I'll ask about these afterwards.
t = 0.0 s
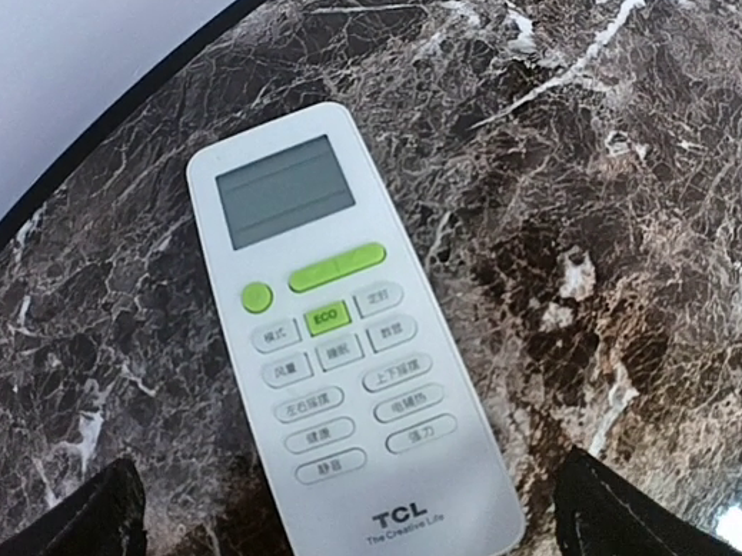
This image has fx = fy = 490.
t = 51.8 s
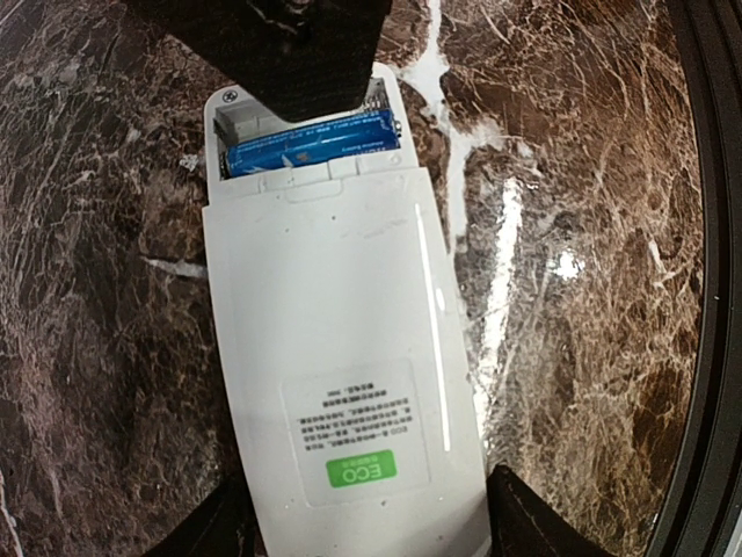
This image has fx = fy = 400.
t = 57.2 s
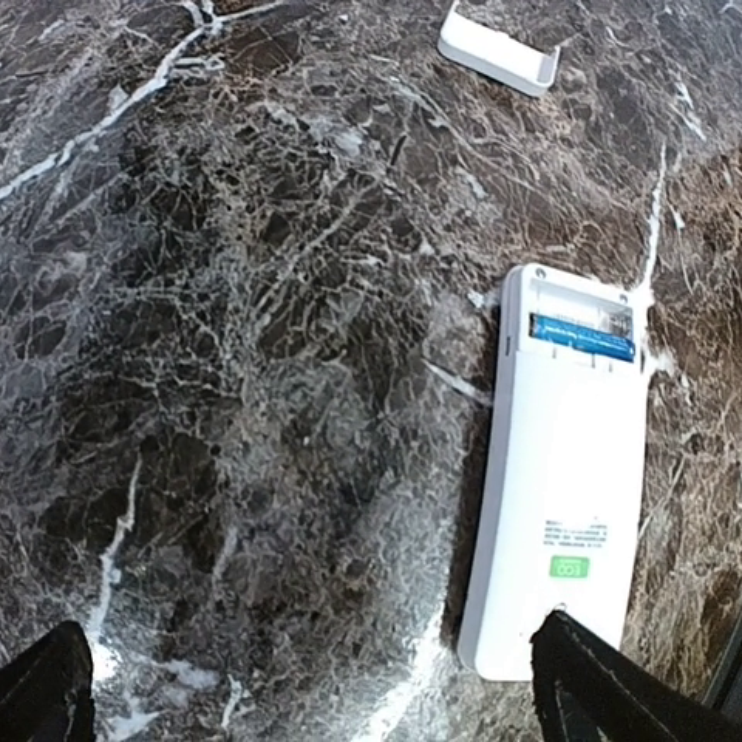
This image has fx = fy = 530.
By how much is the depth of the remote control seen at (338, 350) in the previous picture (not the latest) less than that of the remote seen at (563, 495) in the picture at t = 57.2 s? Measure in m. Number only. 0.063
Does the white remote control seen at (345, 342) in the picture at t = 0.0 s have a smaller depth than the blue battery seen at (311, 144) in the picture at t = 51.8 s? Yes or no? No.
